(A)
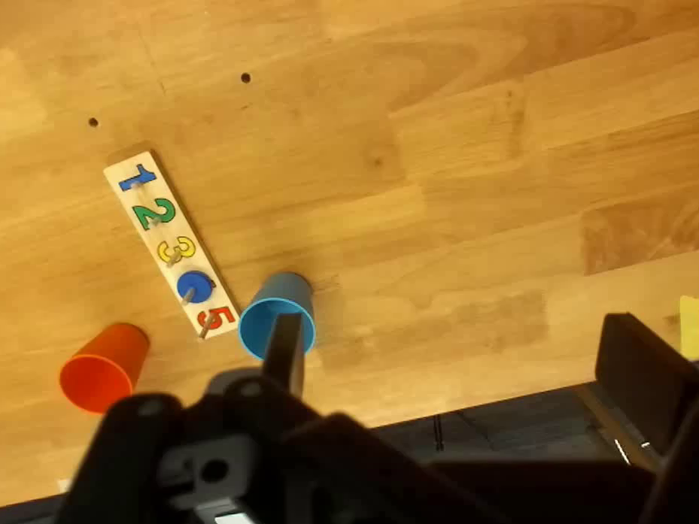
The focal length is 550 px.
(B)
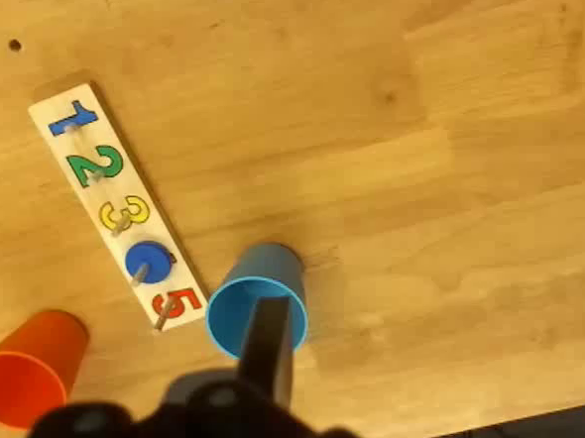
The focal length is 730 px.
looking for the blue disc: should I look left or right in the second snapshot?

left

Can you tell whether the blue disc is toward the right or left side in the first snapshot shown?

left

